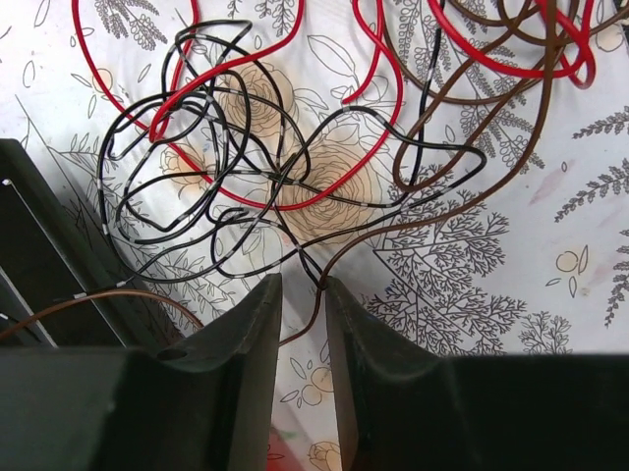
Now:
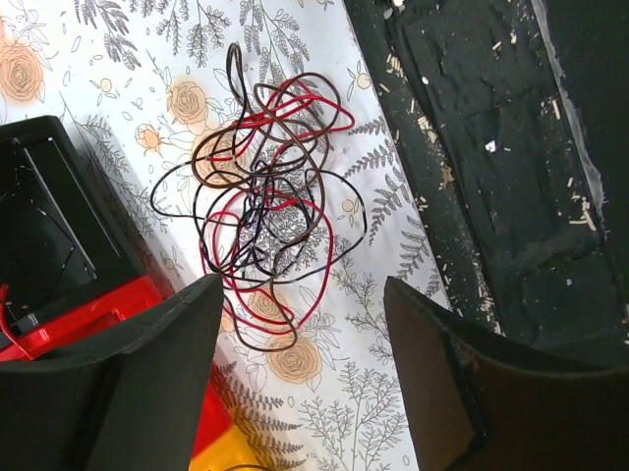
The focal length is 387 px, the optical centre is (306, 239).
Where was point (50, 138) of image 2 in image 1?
[6, 181]
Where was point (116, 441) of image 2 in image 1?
on the gripper
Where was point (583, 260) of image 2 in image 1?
out of view
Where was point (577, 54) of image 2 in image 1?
out of view
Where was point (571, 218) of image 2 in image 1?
out of view
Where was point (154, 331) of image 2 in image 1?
on the gripper
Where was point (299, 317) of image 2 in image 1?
hidden
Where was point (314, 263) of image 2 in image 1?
hidden
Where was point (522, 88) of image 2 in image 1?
out of view
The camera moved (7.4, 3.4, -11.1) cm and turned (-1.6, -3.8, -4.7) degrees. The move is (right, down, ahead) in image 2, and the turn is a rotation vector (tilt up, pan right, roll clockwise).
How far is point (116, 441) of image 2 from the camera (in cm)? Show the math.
In image 1: it moves with the camera, so can't triangulate
Depth ≈ 6.8 cm
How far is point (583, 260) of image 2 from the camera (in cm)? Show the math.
In image 1: out of view, so can't triangulate
Depth ≈ 21.4 cm
